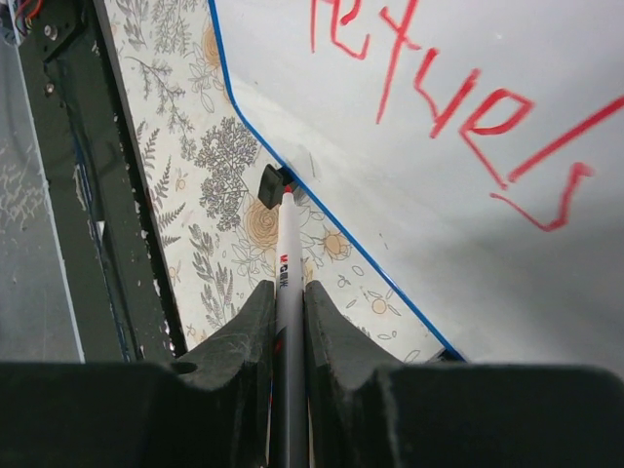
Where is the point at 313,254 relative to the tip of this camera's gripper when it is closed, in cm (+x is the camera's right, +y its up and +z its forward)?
(0.8, 0.6, 13.6)

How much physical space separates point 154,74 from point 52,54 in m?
0.15

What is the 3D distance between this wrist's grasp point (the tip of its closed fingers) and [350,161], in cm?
7.3

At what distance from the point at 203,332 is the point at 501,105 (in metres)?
0.28

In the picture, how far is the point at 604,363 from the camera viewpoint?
13.4 centimetres

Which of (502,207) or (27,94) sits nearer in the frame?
(502,207)

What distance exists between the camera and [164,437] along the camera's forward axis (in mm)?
35

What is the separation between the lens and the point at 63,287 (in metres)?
0.41

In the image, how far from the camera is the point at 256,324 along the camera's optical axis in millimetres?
101

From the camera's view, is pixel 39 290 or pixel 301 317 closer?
pixel 301 317

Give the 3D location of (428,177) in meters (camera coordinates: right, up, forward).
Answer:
(0.041, 0.020, 0.153)

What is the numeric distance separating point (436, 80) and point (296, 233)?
0.07 metres

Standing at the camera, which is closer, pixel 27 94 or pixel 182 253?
pixel 182 253

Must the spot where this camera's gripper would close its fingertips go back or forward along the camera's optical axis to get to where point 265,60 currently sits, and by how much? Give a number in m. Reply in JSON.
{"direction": "forward", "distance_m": 0.054}

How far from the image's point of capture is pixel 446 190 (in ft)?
0.49

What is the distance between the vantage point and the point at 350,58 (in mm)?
149

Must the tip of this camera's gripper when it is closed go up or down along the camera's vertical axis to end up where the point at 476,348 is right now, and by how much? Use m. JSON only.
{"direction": "down", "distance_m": 0.034}

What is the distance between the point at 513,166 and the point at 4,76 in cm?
57.2

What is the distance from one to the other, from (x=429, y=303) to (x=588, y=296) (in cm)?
9.2

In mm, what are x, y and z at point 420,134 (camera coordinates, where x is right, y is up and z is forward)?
(36, 33, 142)

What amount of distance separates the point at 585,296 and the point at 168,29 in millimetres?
358

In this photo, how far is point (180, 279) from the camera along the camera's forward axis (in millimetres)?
341

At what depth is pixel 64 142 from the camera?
0.41m

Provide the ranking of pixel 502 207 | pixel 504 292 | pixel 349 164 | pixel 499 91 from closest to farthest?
pixel 499 91 → pixel 502 207 → pixel 504 292 → pixel 349 164

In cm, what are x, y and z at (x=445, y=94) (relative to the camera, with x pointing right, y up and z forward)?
(3.8, 4.0, 12.3)

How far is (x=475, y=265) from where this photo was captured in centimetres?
16.1

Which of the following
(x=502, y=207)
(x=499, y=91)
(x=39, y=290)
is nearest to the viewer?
(x=499, y=91)
